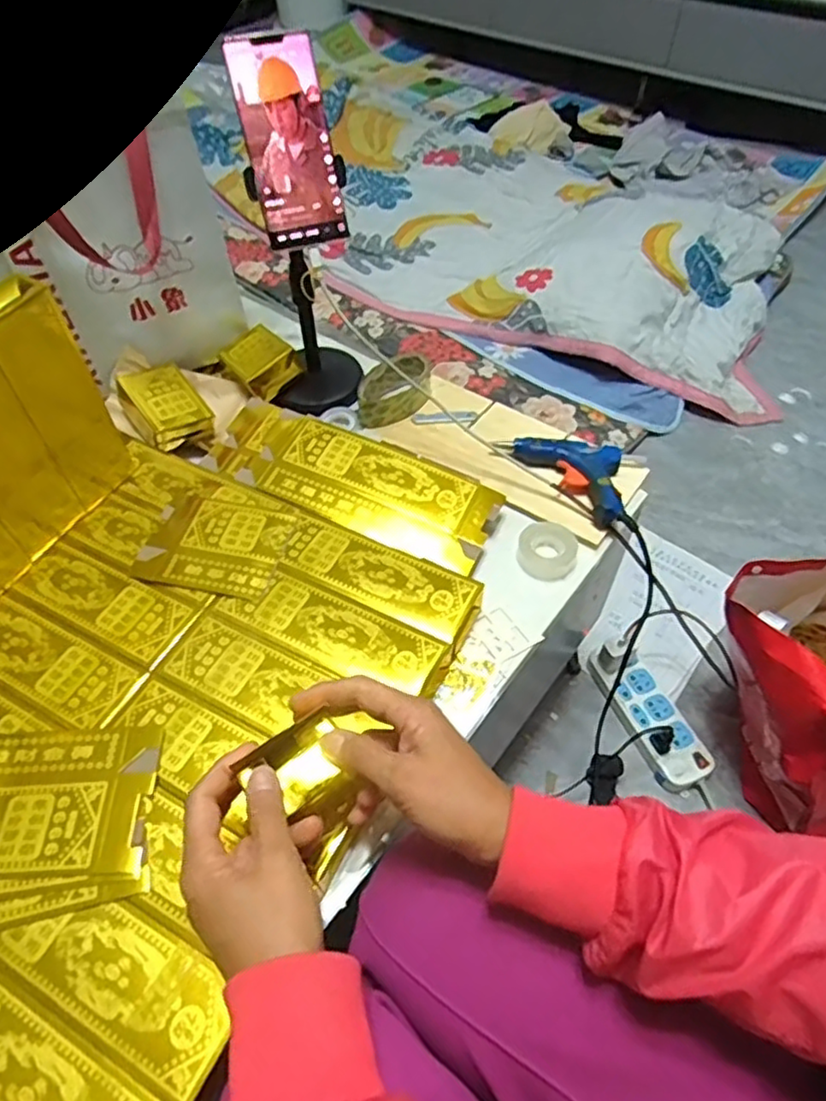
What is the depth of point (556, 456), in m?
0.653
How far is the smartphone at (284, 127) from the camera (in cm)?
55.3
